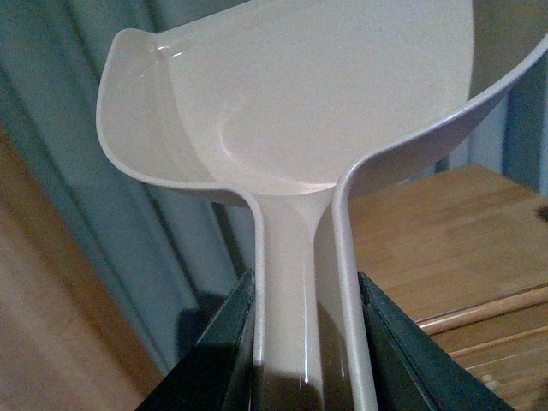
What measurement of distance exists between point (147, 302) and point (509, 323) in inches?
28.96

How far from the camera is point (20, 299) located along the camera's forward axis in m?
0.32

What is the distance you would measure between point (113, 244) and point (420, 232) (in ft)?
2.12

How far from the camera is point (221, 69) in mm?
226

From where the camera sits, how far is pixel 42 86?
2.011ft

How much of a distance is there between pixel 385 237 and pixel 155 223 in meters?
0.48

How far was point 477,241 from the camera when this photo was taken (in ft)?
1.92

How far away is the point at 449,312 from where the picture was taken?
477 mm

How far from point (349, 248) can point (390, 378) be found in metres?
0.03

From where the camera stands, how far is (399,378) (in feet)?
0.23

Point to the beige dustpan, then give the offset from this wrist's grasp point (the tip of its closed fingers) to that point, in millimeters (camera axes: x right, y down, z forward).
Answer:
(300, 110), offset (6, -78, 93)

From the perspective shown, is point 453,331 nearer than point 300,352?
No

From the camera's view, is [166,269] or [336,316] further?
[166,269]

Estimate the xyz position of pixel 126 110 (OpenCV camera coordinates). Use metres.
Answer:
(-0.085, -0.057, 0.196)

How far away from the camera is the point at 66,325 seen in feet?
1.19

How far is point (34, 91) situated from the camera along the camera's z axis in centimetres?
60.9

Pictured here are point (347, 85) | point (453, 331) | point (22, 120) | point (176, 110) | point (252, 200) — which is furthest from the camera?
point (22, 120)

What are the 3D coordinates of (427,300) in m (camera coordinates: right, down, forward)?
(0.229, 0.134, 0.506)
